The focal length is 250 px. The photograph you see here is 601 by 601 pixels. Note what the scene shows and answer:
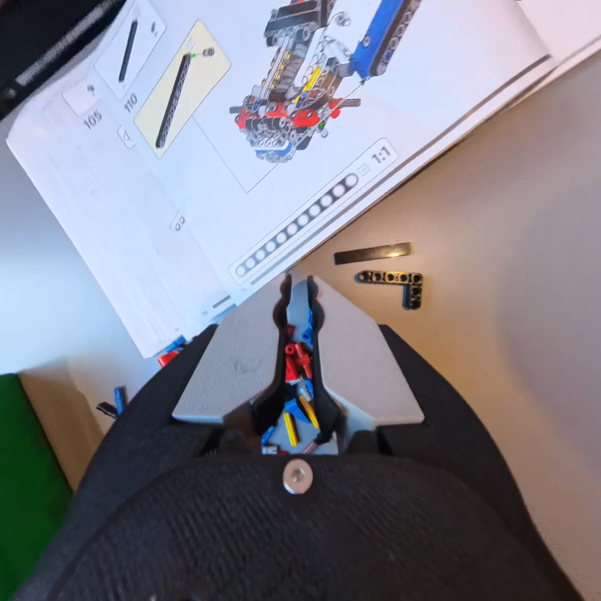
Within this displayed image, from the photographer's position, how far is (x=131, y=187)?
0.17 meters

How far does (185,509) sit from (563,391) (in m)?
0.22

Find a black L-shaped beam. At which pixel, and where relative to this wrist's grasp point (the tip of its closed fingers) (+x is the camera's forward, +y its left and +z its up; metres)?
(390, 278), offset (0.010, -0.058, -0.001)

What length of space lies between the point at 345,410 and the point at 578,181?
8.11 inches

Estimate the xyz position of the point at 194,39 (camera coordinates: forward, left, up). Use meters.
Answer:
(0.147, 0.062, 0.152)

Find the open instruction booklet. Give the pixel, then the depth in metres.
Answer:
(227,162), 0.152 metres

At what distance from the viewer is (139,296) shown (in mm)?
178

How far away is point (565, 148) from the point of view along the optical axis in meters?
0.15

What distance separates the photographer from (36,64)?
0.602 ft

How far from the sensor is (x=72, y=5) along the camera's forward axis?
0.18 m

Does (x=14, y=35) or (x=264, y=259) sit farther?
(x=14, y=35)

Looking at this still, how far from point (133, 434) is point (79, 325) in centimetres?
17.8

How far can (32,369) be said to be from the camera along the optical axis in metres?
0.19

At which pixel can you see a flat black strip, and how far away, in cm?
(372, 253), 16.5 cm

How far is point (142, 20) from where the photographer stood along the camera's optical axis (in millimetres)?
154

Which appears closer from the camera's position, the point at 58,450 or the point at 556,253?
the point at 556,253

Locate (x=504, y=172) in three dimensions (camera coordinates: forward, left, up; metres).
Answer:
(0.157, -0.127, 0.080)

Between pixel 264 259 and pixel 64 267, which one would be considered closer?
pixel 264 259

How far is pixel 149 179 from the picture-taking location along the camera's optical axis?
0.556ft

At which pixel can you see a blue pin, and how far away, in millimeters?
(119, 395), 181 millimeters

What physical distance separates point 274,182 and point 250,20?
0.08 meters
